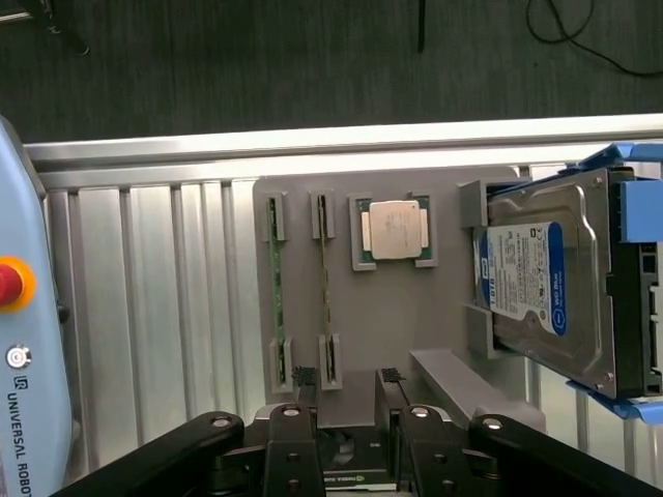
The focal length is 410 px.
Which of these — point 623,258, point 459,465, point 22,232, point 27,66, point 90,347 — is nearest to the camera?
point 459,465

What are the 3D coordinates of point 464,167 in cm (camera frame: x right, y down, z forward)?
(10.6, -6.8, 32.3)

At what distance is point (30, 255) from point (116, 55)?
3.582ft

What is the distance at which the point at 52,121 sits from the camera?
1.119m

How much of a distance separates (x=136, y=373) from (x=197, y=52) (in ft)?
3.520

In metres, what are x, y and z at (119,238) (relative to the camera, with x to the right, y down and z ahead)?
(-0.165, -0.011, 0.317)

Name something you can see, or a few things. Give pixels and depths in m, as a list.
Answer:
- tray [414,321]: 0.320 m
- CPU [396,228]: 0.304 m

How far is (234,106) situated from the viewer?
1143mm

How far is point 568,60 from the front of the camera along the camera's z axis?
47.36 inches

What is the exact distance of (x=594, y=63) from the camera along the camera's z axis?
120.9 centimetres

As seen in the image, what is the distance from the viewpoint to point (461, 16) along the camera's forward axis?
1.181 m

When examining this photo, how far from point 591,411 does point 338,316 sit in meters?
0.228

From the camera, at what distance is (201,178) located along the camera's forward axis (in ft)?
1.048

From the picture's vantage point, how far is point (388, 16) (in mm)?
1168

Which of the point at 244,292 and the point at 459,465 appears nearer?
the point at 459,465

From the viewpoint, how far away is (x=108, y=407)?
1.047ft

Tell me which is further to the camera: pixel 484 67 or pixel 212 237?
pixel 484 67

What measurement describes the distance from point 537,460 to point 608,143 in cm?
33.9
